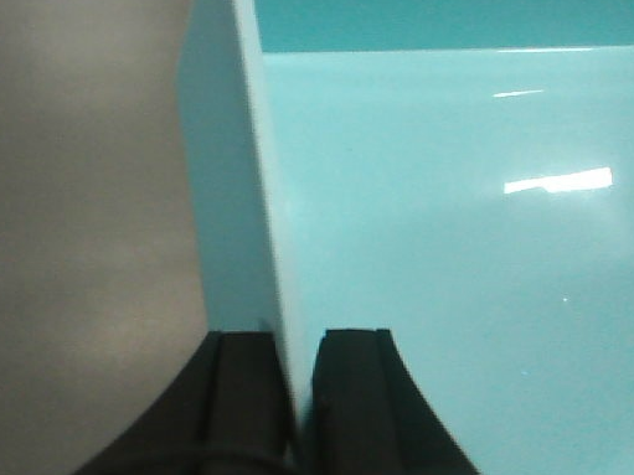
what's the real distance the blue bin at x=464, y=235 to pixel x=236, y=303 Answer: 109 mm
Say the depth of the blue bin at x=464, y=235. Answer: 228 mm
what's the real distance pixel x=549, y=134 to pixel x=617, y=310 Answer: 74 mm
